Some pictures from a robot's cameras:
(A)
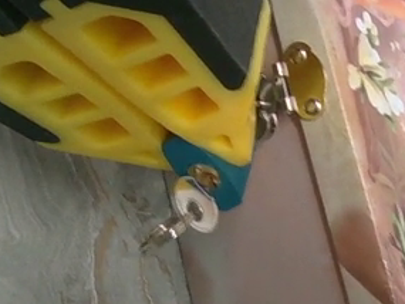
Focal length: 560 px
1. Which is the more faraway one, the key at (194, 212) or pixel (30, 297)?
Pixel (30, 297)
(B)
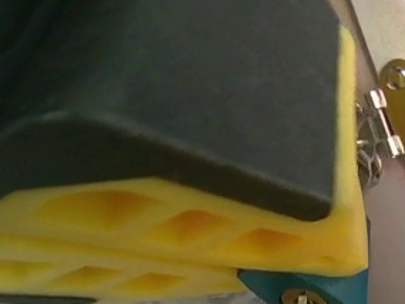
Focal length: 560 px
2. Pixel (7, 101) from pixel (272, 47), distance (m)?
About 0.029 m
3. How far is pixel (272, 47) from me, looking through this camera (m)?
About 0.062 m
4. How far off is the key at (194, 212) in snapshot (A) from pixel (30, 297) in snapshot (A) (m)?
About 0.061 m
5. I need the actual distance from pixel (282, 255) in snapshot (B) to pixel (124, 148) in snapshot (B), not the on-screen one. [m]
About 0.036 m
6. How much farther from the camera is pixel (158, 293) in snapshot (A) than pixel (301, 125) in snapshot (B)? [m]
0.135 m
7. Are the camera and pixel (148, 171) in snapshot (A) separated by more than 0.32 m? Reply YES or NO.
NO
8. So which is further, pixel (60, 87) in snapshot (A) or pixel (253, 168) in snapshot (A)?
Pixel (253, 168) in snapshot (A)
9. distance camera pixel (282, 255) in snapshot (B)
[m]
About 0.074 m
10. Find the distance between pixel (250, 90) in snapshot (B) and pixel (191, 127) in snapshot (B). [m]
About 0.011 m
